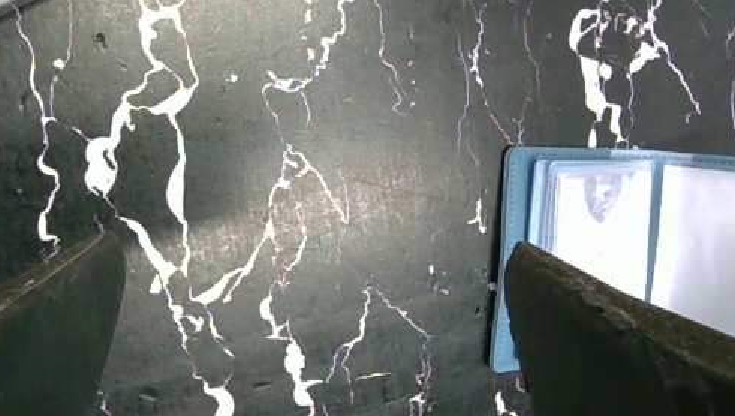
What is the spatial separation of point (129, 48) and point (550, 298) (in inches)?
6.71

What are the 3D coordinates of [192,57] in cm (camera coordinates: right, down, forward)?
(-6.4, -5.5, 23.1)

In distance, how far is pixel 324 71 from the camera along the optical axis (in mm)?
252

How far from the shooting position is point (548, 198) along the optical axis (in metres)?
0.296

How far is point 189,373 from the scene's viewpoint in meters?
0.253

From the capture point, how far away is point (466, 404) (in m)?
0.310

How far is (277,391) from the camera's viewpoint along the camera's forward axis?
0.886ft

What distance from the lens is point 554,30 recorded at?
0.291 m

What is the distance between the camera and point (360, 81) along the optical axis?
25.9cm

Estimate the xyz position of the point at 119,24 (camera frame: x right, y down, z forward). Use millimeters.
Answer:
(-88, -65, 219)

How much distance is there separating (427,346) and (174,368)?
0.364ft

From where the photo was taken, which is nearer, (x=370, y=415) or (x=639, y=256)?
(x=370, y=415)

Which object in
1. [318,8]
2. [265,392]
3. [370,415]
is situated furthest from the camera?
[370,415]

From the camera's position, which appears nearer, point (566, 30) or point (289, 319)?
point (289, 319)

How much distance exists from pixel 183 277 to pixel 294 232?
4.7 cm

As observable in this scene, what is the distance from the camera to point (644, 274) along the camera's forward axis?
32.4 cm

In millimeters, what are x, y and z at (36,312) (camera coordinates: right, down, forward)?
(-53, 17, 101)

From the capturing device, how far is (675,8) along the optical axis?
12.43 inches

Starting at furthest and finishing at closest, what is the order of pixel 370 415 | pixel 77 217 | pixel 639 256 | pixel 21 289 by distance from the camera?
1. pixel 639 256
2. pixel 370 415
3. pixel 77 217
4. pixel 21 289

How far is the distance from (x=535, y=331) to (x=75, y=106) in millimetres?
171

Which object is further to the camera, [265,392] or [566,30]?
[566,30]

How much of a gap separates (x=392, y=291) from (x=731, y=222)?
6.55 inches

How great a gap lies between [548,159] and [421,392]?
0.119 m
